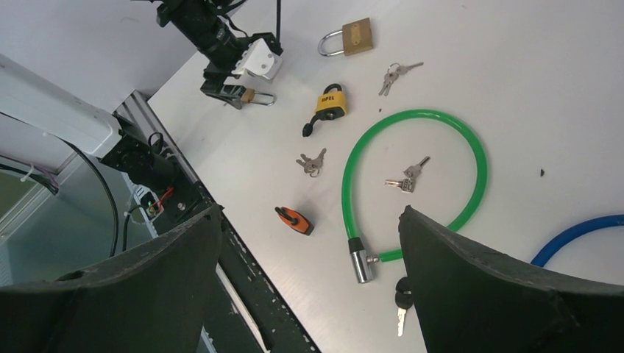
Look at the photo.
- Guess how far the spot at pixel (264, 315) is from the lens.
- 0.444 meters
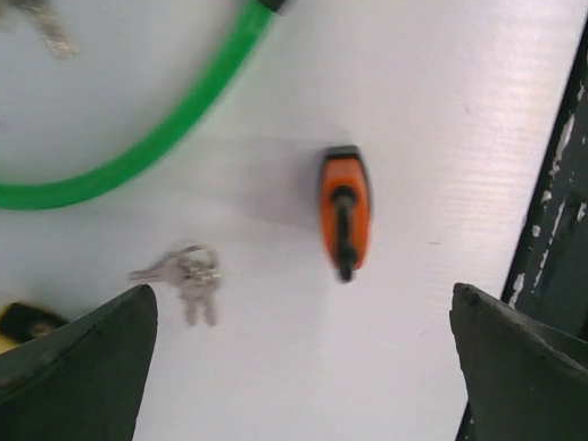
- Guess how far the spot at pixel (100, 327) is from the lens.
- 0.108 meters
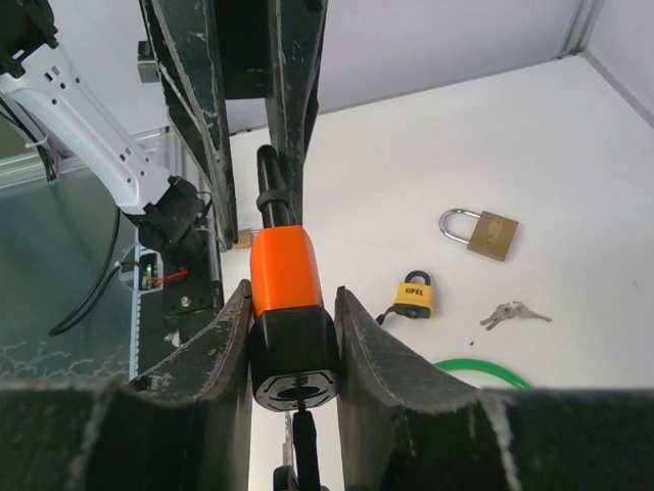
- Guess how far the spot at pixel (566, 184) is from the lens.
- 0.668 meters
